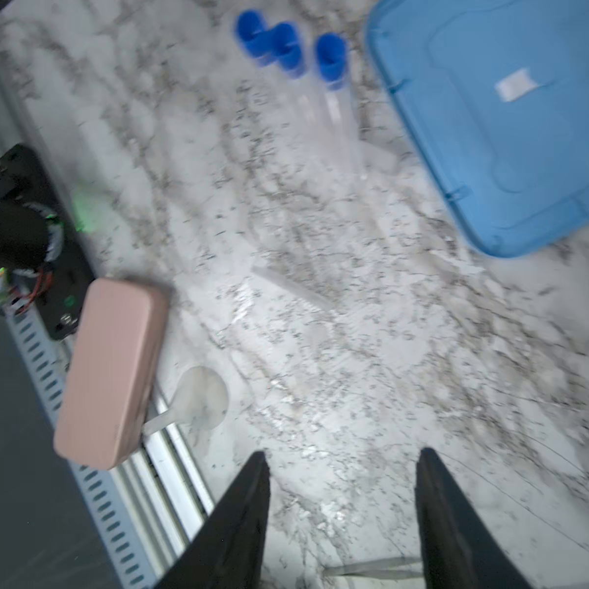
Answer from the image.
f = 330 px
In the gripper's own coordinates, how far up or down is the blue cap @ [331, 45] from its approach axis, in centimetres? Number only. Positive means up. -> 10.9
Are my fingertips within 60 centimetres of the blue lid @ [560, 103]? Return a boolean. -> true
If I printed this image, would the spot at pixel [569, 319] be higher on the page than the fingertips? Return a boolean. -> true
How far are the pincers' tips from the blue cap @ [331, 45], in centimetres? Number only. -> 15.7
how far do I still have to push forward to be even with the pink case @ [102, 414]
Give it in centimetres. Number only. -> 16.2
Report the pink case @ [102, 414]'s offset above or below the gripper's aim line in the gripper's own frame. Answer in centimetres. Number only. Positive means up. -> -15.2
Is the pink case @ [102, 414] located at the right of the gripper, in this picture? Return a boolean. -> false
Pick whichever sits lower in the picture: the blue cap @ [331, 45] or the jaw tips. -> the jaw tips
